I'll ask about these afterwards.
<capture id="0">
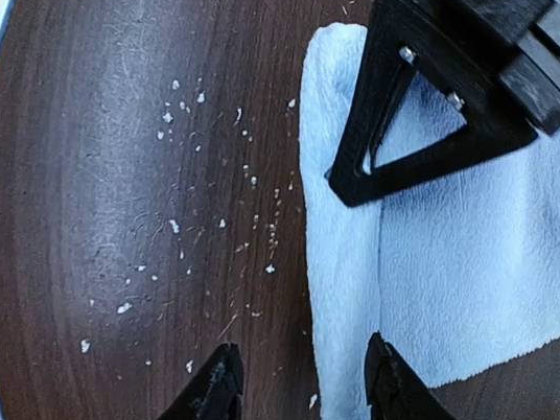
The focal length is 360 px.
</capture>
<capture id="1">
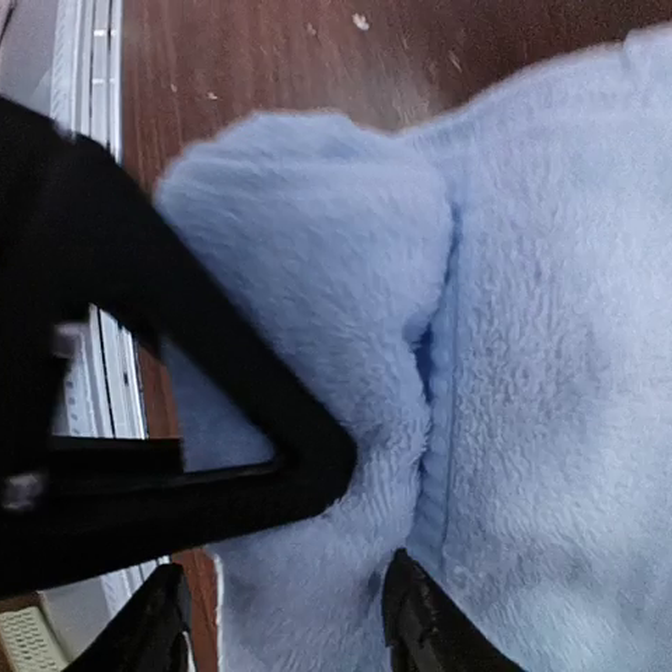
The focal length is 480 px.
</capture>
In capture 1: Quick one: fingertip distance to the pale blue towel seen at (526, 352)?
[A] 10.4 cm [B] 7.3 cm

[B] 7.3 cm

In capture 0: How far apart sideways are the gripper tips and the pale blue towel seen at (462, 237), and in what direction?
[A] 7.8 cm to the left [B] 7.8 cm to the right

[B] 7.8 cm to the right

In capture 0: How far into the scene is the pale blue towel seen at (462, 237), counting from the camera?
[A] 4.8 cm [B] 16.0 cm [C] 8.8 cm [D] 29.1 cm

[B] 16.0 cm

